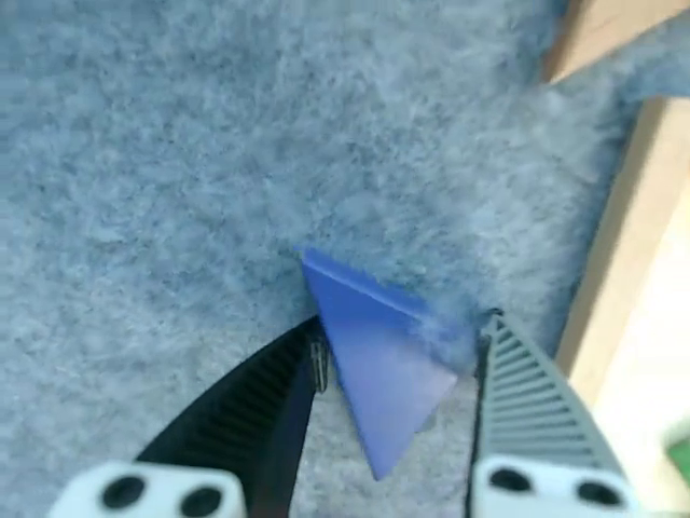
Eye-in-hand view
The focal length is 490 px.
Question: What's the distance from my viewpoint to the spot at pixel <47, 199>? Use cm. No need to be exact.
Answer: About 11cm.

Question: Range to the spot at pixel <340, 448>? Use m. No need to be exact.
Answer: About 0.13m.

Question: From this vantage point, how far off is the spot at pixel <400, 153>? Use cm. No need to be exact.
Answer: About 10cm.

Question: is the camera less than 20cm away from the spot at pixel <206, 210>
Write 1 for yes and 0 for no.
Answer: 1

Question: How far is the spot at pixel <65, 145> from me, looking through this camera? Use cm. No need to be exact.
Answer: About 10cm.

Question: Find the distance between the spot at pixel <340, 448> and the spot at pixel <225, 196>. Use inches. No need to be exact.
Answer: About 3in.

